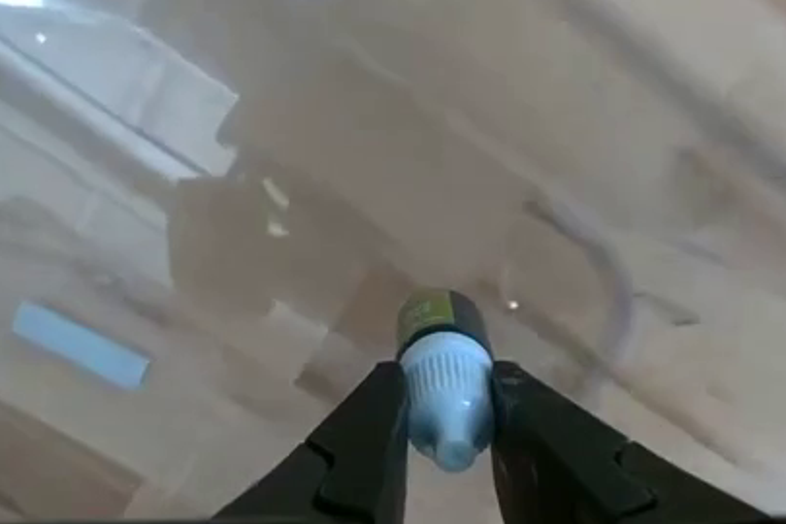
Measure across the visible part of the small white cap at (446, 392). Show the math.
True span ≈ 2.5 cm
Opposite edges: (446, 332), (446, 470)
Apparent span = 470 - 332 = 138 px
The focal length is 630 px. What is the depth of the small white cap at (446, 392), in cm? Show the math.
Distance from the camera = focal length * true span / apparent span = 630 * 2.5 / 138 = 11.4 cm
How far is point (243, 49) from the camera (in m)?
0.14
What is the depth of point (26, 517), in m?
0.17
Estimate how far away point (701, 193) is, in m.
0.15
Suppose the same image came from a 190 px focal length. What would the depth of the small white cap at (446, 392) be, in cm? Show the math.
Distance from the camera = focal length * true span / apparent span = 190 * 2.5 / 138 = 3.4 cm
